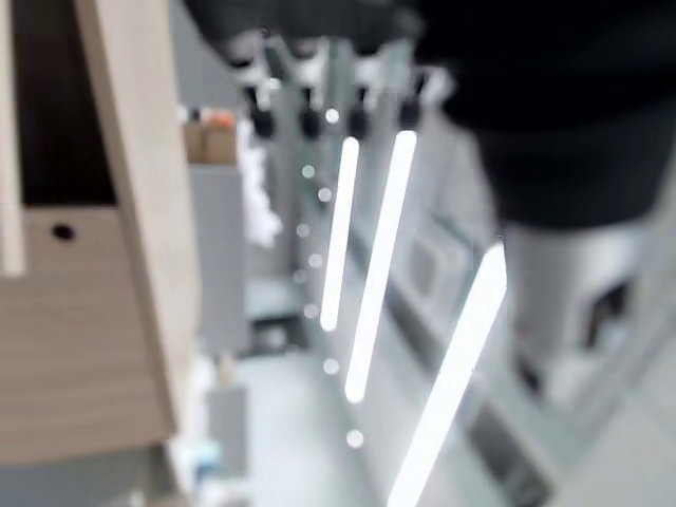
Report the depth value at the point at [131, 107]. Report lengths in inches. roughly 13.0 in
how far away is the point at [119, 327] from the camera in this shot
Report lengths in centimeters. roughly 39.4 cm
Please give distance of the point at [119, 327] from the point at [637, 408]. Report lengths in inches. roughly 77.7 in
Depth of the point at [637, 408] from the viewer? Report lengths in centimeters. roughly 146.7 cm
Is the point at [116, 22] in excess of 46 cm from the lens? no
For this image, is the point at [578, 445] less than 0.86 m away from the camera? no
